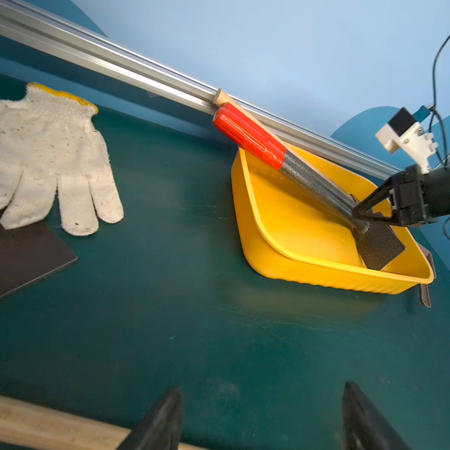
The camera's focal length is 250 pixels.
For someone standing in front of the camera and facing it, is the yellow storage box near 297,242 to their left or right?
left
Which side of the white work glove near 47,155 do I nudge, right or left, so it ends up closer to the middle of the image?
left
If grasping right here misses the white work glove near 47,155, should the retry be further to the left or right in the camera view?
left
